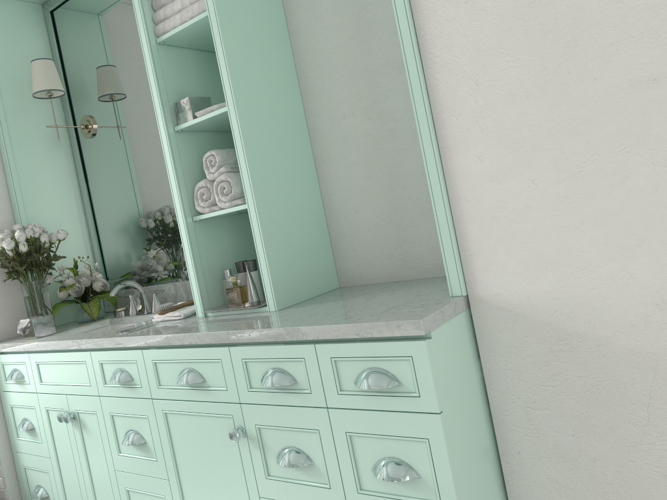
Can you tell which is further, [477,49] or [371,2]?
[371,2]

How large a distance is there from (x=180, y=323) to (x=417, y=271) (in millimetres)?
1057

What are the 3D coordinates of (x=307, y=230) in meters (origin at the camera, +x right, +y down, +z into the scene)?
(-0.12, 0.02, 2.55)

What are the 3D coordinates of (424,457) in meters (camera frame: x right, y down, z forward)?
(0.26, 0.67, 1.68)

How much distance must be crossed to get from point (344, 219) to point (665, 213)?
54.3 inches

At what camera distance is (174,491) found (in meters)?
2.41

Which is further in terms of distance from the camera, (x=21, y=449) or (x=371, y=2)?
(x=21, y=449)

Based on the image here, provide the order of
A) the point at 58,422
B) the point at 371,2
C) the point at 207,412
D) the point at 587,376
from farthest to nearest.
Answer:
the point at 58,422 > the point at 371,2 > the point at 207,412 > the point at 587,376

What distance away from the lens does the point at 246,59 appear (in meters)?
2.40

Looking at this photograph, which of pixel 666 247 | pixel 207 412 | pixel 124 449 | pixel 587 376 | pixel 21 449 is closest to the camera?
pixel 666 247

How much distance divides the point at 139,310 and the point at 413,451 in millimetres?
2061

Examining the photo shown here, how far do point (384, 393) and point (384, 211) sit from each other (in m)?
0.95

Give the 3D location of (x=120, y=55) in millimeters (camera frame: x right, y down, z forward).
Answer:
(-1255, -1005, 3396)

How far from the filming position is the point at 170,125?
8.53ft

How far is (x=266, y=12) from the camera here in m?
2.55

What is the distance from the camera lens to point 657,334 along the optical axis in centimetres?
155

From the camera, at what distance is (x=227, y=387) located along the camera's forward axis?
2.14m

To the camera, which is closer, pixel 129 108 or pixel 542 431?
pixel 542 431

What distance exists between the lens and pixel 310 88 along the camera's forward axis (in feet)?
8.62

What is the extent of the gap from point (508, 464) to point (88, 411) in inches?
76.4

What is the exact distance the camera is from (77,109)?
3.72 meters

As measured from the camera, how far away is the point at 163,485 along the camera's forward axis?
2.46 metres

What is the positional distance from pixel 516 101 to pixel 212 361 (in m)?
1.40
